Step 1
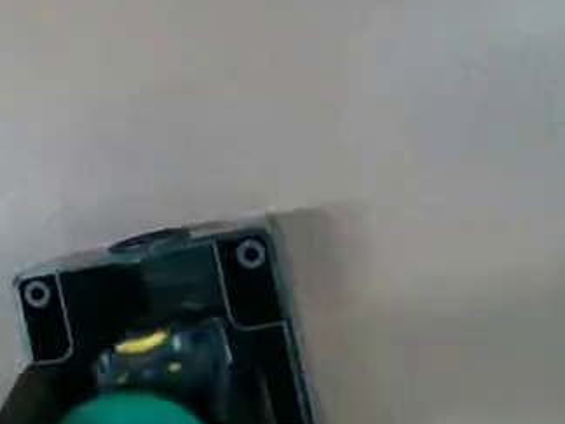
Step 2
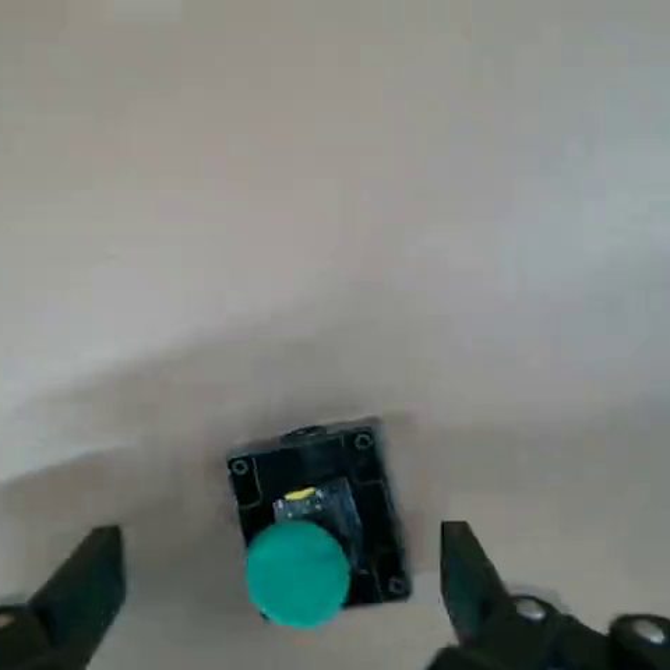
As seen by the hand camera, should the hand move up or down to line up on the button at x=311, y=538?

down

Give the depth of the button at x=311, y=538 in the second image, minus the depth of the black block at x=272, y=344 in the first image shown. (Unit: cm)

3.7

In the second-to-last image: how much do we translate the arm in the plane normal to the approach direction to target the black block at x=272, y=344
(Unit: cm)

right by 3.1, then up by 0.6

